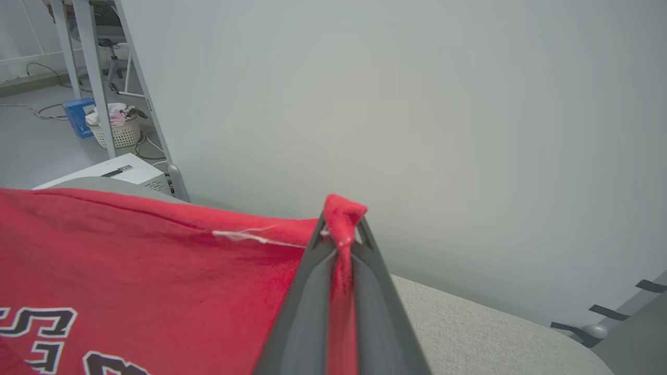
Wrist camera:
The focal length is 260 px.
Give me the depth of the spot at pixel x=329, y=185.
58.9 cm

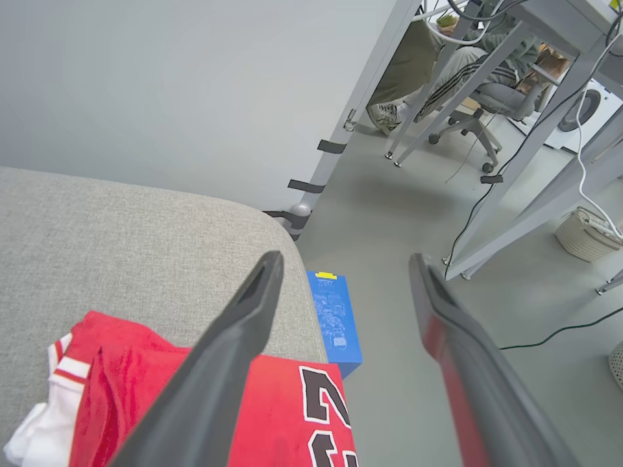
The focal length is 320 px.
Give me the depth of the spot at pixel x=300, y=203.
64.1 cm

